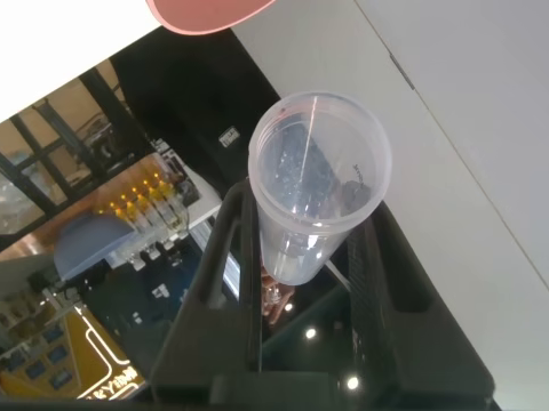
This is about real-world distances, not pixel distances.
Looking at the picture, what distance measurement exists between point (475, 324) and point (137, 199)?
2.859ft

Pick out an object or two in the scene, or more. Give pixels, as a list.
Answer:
- red-pigment test tube (315,182)

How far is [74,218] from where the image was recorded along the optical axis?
87.9 cm

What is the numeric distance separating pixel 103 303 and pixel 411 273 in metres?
2.630

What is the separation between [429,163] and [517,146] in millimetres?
127

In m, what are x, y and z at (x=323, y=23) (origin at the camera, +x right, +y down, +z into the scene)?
(0.060, -0.226, 0.461)

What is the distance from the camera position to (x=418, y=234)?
57.1 centimetres

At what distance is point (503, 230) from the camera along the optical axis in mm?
400

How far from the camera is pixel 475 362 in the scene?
0.070 m

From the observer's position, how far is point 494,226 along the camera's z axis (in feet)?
1.341

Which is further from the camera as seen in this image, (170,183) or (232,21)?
(170,183)

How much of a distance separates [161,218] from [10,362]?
285.4 centimetres

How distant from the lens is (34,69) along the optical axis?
28.0 centimetres

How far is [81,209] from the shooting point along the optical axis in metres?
0.860

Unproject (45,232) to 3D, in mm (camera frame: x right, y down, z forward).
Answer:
(-521, 61, 832)

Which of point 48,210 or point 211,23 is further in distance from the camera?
point 48,210

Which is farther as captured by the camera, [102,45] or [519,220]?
[519,220]

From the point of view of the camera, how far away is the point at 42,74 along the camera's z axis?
0.960ft
